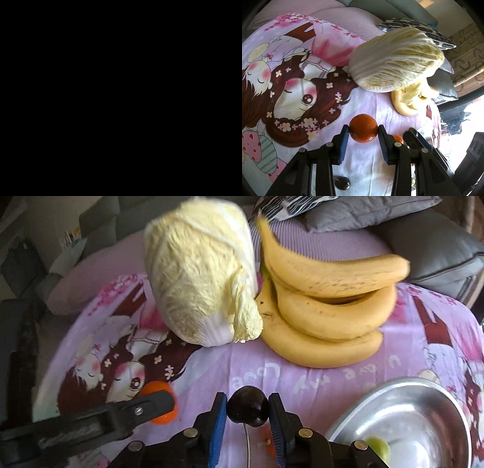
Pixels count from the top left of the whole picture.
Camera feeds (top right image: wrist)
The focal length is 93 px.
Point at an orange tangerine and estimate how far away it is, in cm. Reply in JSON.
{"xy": [363, 128], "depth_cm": 10.9}
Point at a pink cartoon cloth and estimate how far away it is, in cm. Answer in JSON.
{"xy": [295, 90], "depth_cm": 13.1}
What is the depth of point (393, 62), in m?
0.112
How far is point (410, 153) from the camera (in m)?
0.067
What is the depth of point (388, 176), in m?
0.172
